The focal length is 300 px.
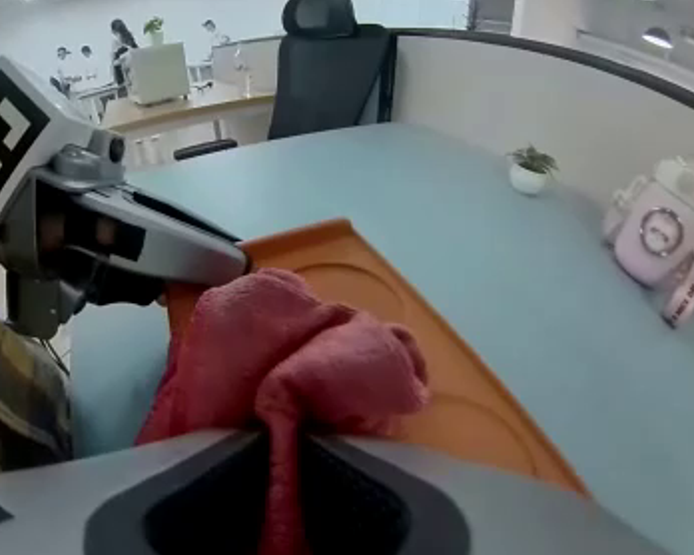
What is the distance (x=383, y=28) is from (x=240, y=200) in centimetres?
63.4

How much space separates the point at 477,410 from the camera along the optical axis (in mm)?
132

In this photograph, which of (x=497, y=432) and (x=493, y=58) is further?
(x=493, y=58)

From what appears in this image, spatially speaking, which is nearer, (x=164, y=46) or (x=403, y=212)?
(x=403, y=212)

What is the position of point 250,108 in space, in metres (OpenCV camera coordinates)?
(-0.388, -0.719, 1.117)

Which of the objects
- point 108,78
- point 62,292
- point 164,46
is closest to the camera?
point 62,292

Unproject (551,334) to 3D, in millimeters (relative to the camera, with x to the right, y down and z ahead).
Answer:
(197, 53, 266)

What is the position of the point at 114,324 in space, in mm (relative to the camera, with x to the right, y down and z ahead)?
(-212, 45, 223)

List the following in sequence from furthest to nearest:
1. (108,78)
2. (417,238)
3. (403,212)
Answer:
(108,78), (403,212), (417,238)

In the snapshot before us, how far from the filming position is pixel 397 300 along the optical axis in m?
0.179

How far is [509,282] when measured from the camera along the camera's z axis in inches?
12.49

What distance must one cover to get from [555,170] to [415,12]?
5446 mm

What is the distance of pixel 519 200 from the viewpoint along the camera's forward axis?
1.547 feet

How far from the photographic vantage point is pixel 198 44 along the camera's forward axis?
3.895m

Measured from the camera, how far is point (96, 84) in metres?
3.090

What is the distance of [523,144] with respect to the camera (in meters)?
0.588

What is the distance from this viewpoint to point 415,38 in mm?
664

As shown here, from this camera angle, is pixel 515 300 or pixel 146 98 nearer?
pixel 515 300

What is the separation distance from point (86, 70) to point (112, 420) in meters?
5.610

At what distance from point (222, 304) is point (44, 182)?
109mm

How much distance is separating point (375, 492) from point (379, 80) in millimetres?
945

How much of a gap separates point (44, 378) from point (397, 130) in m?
0.806

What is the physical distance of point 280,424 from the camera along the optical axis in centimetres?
9.7
